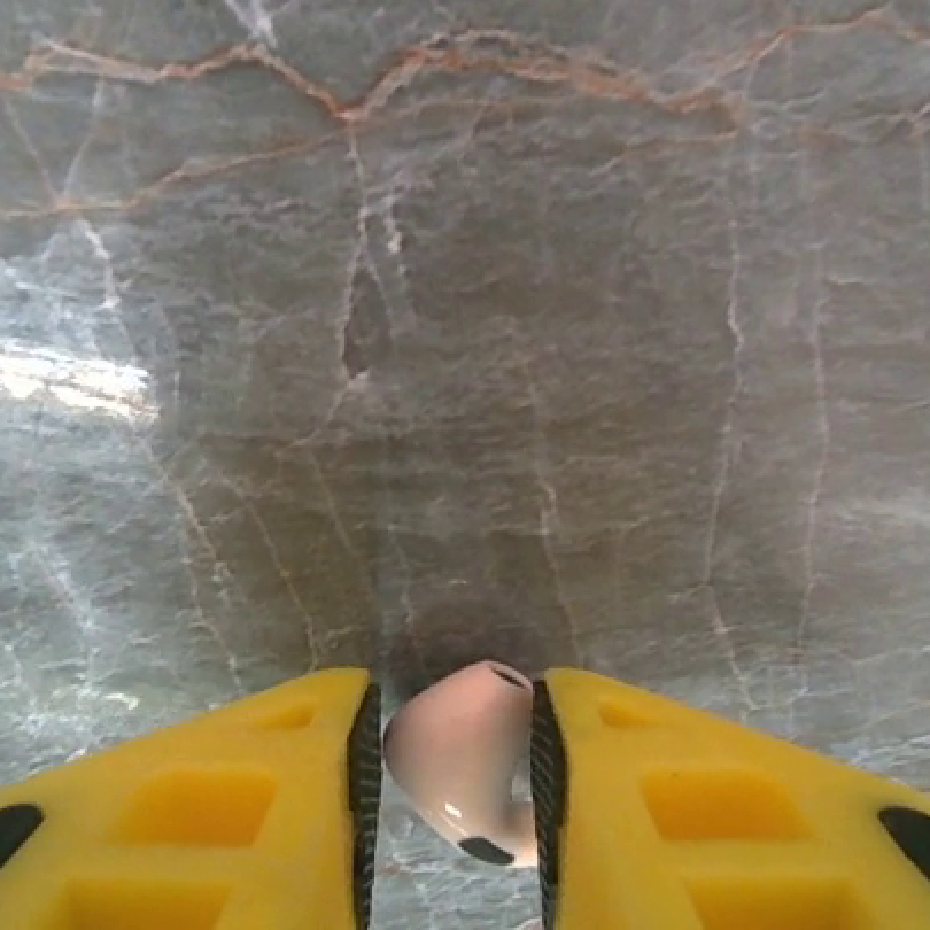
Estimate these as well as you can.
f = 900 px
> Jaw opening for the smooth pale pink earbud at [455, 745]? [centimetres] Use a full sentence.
The smooth pale pink earbud at [455, 745] is roughly 1.3 centimeters across.
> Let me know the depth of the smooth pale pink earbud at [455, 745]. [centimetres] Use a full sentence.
The scene depth at the smooth pale pink earbud at [455, 745] is 8.9 centimeters.
